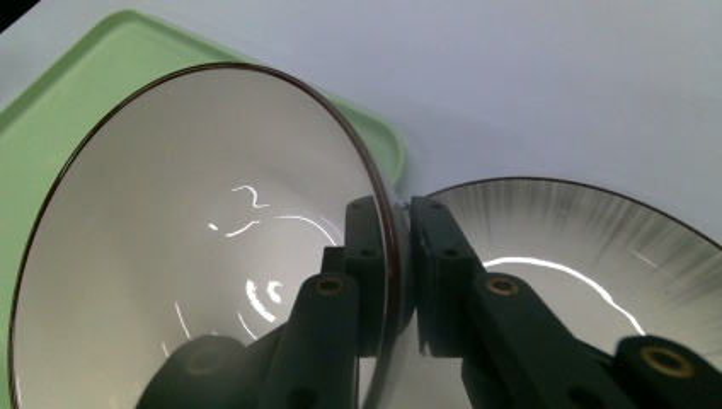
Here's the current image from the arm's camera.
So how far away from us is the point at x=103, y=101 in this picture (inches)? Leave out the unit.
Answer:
13.0
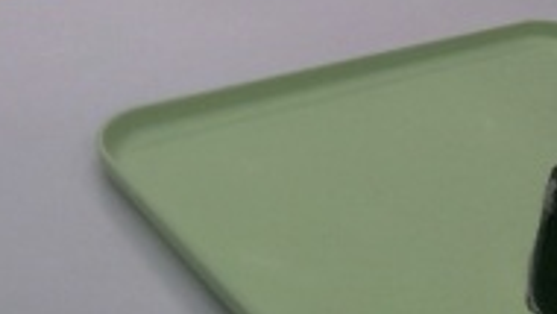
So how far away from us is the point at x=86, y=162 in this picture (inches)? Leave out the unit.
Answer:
10.9
